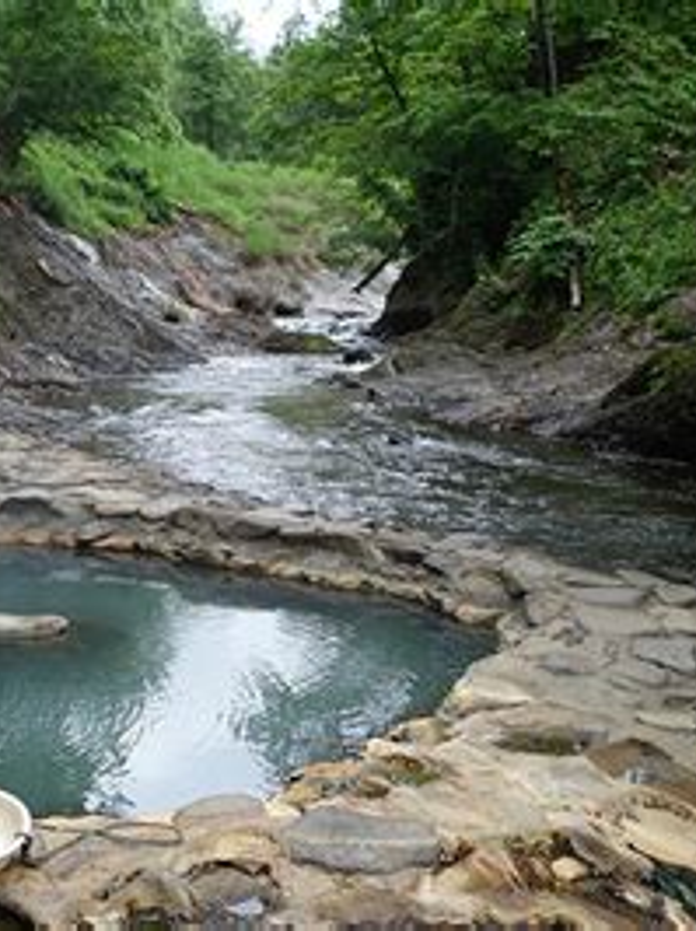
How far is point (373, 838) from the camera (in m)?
2.809
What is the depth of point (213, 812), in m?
3.043
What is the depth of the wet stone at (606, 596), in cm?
502.7
